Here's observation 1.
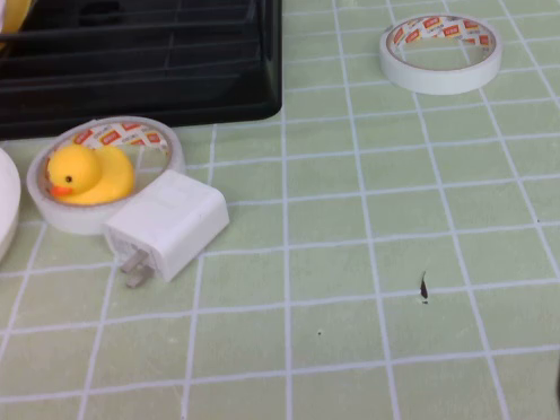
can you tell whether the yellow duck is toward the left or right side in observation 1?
Left.
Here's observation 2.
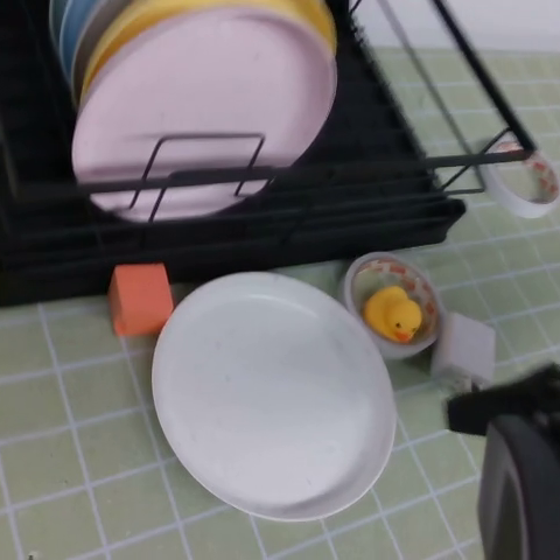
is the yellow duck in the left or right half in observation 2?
Right.
